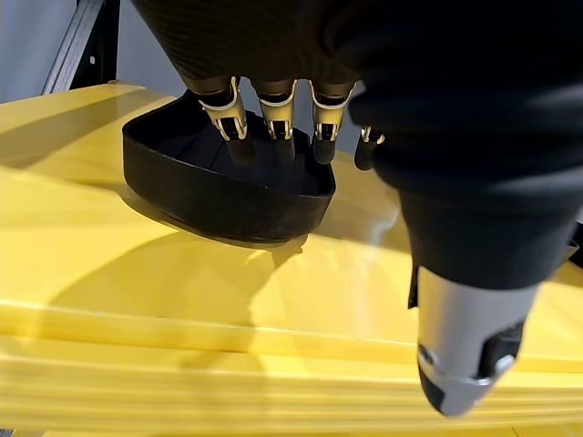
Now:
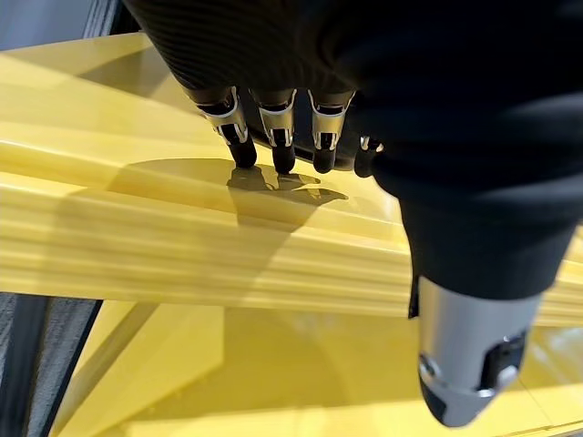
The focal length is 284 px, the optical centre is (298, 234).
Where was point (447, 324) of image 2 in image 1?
on the gripper
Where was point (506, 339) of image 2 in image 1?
on the gripper
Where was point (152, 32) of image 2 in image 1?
on the gripper
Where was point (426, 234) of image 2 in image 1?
on the gripper
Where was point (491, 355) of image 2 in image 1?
on the gripper
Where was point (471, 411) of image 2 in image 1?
on the gripper
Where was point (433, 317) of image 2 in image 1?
on the gripper
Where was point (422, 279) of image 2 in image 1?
on the gripper
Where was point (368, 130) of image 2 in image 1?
on the gripper
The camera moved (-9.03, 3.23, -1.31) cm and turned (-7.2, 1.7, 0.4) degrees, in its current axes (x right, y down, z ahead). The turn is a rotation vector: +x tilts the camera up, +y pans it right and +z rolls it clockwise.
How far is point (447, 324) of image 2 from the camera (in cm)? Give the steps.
Same point in image 1: it moves with the camera, so can't triangulate
Estimated depth ≈ 6.8 cm
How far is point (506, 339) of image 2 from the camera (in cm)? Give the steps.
Same point in image 1: it moves with the camera, so can't triangulate
Estimated depth ≈ 6.5 cm
